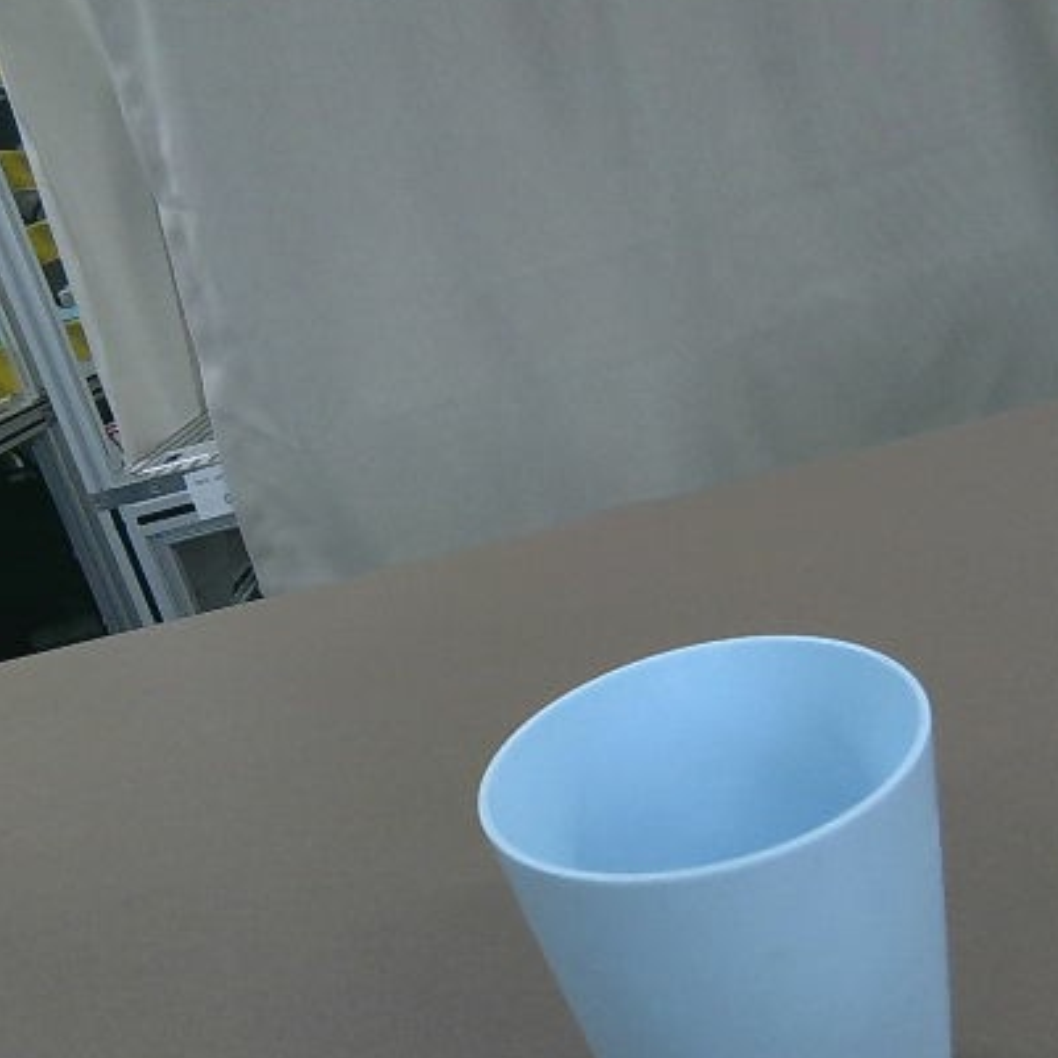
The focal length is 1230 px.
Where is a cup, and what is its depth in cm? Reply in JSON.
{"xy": [711, 824], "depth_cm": 25.3}
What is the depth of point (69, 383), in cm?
122.2
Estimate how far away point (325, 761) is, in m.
0.441
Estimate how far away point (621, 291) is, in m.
1.162
